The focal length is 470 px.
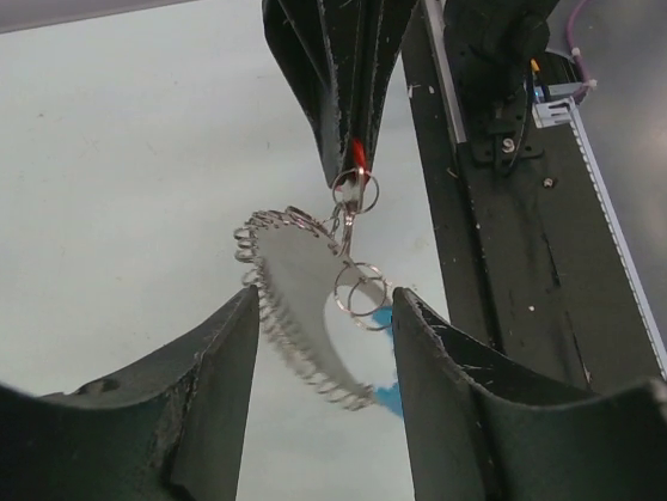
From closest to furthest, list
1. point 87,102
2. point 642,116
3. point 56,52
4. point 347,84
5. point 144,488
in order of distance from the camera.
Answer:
point 144,488 < point 347,84 < point 642,116 < point 87,102 < point 56,52

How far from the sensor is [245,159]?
0.52 meters

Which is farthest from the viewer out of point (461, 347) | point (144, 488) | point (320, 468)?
point (320, 468)

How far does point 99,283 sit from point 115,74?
296 mm

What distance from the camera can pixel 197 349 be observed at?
95 mm

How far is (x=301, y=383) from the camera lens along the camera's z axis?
1.353 ft

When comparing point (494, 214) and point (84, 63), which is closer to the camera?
point (494, 214)

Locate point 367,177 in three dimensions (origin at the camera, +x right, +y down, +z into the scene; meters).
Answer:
(0.013, -0.029, 0.184)

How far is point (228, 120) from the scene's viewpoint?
0.55 metres

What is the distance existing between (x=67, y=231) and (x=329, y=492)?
1.266 feet

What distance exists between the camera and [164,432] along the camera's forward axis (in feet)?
0.21

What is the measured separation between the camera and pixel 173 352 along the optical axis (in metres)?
0.09

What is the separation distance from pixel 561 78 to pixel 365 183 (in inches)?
16.97

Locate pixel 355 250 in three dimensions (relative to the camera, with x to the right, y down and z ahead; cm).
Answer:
(2.1, 0.0, 45.7)

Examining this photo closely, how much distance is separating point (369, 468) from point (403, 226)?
0.22m

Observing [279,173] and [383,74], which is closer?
[383,74]

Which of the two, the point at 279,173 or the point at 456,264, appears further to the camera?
the point at 279,173

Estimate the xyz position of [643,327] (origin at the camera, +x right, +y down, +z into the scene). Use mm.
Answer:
(259, 64, 390)

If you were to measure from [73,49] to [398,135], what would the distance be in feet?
1.56

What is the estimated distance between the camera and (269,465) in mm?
387

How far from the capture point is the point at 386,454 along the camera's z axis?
38.0cm

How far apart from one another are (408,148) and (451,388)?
1.457 feet

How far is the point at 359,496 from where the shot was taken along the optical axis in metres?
0.37
